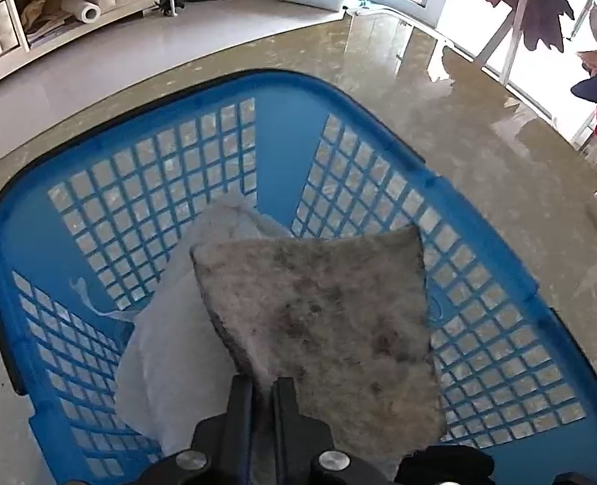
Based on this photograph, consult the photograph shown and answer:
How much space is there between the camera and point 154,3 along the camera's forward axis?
125.1 centimetres

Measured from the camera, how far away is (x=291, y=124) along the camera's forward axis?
0.636 ft

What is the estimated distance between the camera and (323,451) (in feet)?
0.258

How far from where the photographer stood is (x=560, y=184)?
1.279 feet

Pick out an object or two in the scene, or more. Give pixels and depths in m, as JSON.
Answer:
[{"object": "blue plastic basket", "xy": [156, 170], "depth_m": 0.172}]

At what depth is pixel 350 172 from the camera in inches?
7.43

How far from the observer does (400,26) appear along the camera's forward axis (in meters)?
0.541

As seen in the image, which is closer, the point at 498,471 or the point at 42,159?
the point at 42,159

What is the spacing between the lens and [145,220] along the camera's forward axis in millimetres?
186

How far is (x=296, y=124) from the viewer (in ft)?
0.632

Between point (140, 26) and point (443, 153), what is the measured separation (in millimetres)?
1374

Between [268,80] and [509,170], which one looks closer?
[268,80]

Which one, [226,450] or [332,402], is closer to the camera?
[226,450]

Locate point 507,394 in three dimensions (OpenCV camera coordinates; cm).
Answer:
(10.3, 6.9, 15.2)

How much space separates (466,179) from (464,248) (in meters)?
0.232

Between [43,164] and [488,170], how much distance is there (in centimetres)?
39.2

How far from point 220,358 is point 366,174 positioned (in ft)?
0.365

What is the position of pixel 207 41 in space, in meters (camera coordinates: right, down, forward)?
(-0.302, -0.726, 1.189)
